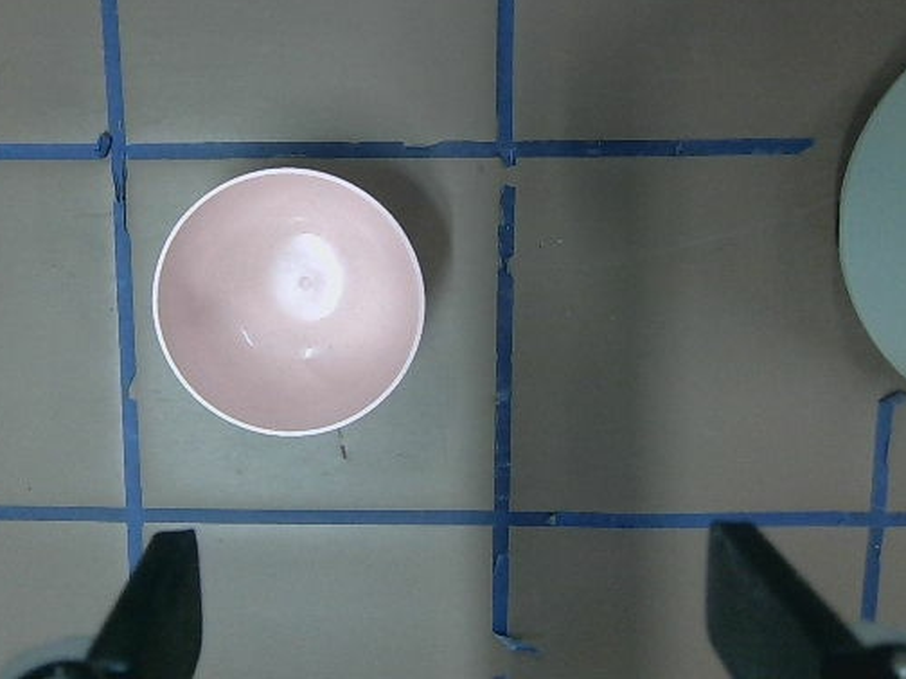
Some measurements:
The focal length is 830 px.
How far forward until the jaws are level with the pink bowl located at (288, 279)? ~35.8 centimeters
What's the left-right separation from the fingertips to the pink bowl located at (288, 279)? Left by 7.3 centimeters
